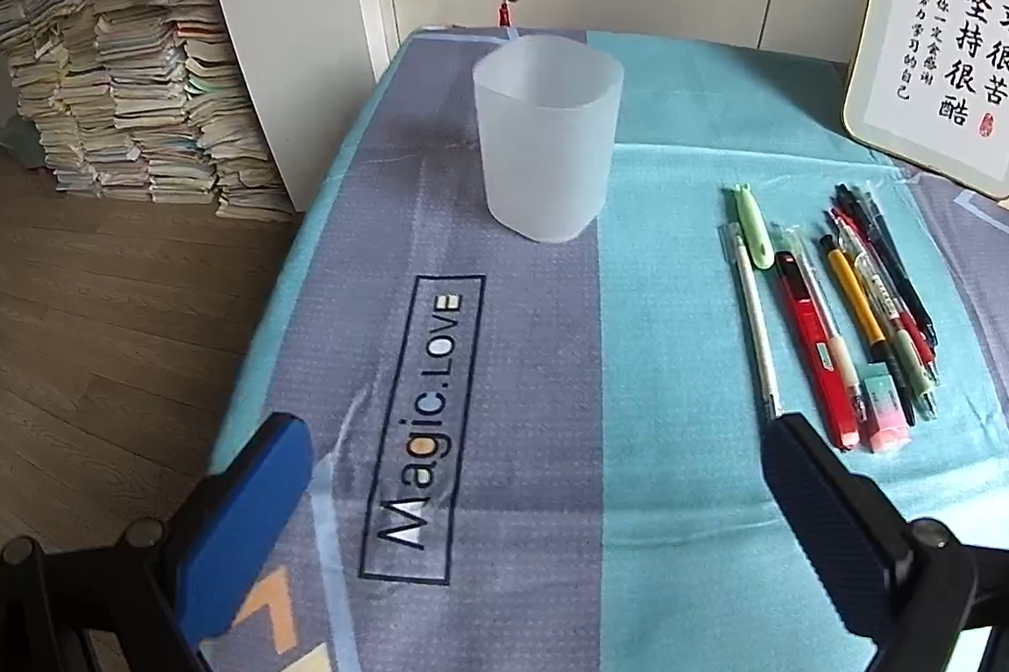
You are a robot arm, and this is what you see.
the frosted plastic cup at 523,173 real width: 7 cm
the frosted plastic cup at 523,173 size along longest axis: 12 cm
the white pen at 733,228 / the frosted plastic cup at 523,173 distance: 14 cm
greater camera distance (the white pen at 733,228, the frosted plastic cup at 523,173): The white pen
